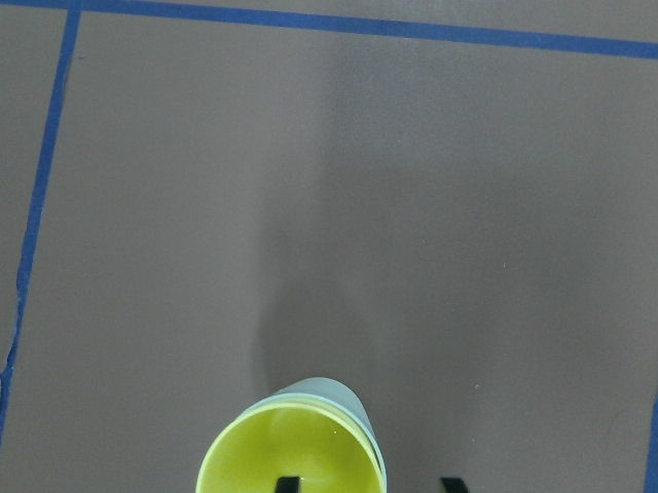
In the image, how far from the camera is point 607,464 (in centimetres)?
28.1

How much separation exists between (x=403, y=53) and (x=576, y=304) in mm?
191

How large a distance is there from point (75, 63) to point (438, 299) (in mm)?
295

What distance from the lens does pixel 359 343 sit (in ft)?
0.983

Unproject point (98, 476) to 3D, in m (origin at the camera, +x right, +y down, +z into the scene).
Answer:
(-0.151, 0.152, 0.310)

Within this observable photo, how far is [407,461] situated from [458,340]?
0.265ft

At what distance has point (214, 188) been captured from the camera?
0.315m

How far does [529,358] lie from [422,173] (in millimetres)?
132

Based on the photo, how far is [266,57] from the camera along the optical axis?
316mm

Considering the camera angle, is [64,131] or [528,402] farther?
[64,131]

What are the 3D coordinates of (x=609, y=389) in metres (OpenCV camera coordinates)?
(0.168, 0.087, 0.284)

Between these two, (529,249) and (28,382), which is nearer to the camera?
(529,249)

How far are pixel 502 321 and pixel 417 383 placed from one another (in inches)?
2.54

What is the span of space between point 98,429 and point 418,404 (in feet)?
0.689

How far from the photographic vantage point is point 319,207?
0.307m

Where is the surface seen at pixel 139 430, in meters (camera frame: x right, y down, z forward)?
(-0.124, 0.122, 0.309)

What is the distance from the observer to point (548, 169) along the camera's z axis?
0.965 feet

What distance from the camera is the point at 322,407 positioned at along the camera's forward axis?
20.2 cm

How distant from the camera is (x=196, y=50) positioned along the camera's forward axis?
321mm

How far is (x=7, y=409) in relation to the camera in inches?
12.56

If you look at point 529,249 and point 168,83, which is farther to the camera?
point 168,83
